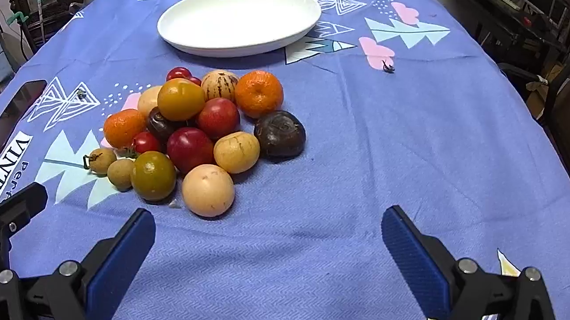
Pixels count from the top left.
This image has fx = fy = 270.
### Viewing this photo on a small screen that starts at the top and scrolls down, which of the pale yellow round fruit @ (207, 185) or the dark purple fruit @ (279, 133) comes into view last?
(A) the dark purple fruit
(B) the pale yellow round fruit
(B) the pale yellow round fruit

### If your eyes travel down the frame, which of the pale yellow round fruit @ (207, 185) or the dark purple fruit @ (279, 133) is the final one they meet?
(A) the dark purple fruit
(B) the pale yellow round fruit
(B) the pale yellow round fruit

